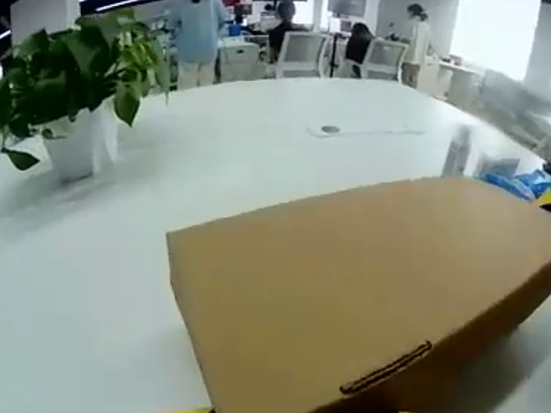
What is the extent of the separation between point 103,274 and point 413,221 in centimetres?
30.5

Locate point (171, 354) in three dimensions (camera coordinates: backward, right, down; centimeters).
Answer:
(-22.2, -8.8, 11.6)

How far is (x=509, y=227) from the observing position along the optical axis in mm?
163

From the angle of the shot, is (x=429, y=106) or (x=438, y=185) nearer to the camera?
(x=438, y=185)

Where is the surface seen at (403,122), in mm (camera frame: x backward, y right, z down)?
(-725, 315, -226)

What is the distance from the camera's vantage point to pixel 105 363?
21.1cm

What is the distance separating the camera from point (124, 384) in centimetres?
19.6

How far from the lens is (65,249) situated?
0.334 meters

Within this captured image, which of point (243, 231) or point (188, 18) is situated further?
point (188, 18)

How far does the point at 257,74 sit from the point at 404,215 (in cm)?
307.8

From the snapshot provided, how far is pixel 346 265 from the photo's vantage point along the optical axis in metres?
0.135

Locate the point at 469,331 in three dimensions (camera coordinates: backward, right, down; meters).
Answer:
(-0.100, 0.079, 0.048)

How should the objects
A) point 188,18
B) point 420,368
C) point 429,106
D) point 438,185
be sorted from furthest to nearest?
point 188,18 > point 429,106 > point 438,185 > point 420,368

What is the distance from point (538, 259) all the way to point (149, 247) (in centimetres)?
35.8

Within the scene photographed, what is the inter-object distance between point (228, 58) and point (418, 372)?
3.145 meters

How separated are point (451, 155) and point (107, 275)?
0.486 meters

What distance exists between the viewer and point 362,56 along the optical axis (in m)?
2.774

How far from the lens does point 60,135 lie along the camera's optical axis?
41.7cm

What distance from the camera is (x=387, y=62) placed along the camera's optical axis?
280.1 cm

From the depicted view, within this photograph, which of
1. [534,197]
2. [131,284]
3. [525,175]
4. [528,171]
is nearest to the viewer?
[131,284]

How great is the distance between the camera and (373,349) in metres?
0.092

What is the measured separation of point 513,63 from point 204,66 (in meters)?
3.936
